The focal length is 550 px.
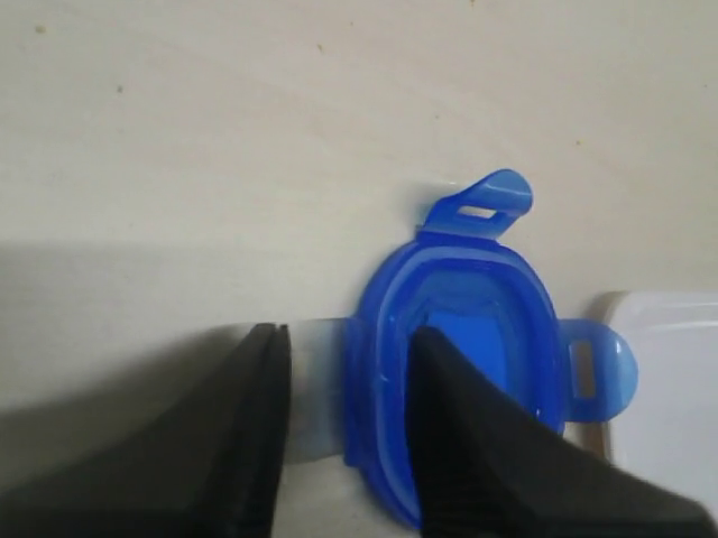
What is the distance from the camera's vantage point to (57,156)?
0.367 ft

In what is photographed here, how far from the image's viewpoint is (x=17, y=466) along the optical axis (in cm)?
9.9

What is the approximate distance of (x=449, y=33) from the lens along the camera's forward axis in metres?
0.191

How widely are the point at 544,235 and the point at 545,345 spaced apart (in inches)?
1.66

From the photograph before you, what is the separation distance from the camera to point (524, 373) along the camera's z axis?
180mm

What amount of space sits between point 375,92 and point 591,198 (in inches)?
4.45

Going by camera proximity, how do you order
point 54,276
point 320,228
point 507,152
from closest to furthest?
point 54,276, point 320,228, point 507,152

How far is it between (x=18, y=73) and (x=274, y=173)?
57mm

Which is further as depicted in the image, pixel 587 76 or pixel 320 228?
pixel 587 76

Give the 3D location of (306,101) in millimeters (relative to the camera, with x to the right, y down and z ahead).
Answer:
(-14, -39, 150)

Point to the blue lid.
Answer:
[470, 358]

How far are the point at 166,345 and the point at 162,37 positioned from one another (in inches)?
2.78

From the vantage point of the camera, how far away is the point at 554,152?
8.53 inches

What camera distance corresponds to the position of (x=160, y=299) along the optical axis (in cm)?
11.9

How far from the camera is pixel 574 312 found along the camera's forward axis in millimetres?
206

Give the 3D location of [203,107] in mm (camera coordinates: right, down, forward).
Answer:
(-37, -33, 132)

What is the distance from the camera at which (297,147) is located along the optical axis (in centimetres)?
14.6
